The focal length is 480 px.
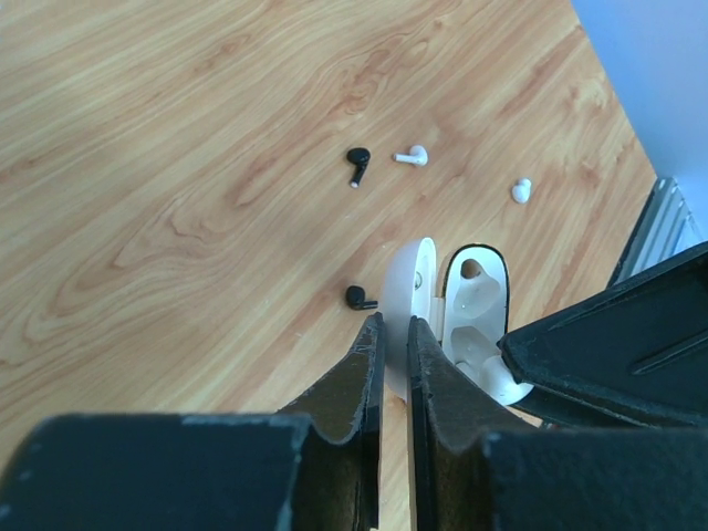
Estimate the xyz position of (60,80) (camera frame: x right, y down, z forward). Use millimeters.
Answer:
(-166, -106, 290)

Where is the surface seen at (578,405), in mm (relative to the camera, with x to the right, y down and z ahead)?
(67, 42, 136)

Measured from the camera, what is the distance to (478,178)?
0.470 meters

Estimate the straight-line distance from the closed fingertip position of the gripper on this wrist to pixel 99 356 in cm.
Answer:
20.8

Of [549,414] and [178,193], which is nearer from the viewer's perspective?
[549,414]

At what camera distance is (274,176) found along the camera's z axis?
35.3 centimetres

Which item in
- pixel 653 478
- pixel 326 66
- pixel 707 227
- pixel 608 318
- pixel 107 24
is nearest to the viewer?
pixel 653 478

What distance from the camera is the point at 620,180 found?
626 millimetres

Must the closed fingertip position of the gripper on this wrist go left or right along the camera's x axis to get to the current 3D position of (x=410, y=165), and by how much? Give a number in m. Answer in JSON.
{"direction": "right", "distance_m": 0.037}

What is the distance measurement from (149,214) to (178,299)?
0.055 meters

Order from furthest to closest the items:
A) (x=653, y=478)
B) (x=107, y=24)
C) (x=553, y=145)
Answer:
(x=553, y=145) > (x=107, y=24) > (x=653, y=478)

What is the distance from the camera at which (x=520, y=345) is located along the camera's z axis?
13.3 centimetres

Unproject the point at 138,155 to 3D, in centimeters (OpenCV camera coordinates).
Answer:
(-13.1, -6.7, 30.7)

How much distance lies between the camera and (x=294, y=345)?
345 millimetres

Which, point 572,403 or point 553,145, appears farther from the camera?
point 553,145

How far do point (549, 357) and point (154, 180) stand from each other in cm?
26.4

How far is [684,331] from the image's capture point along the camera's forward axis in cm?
13.1

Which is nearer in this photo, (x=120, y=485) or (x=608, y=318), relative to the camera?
(x=120, y=485)

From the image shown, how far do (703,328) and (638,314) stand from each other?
0.063 feet

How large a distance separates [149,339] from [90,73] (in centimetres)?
16.1

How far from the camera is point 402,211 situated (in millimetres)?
412

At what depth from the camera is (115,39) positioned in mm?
308

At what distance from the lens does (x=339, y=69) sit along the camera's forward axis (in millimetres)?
395

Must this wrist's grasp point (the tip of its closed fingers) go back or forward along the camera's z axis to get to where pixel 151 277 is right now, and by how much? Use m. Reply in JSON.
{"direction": "forward", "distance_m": 0.153}

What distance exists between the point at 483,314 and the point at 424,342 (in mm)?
59

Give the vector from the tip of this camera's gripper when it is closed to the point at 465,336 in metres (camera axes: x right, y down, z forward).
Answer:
(0.025, 0.006, 0.013)
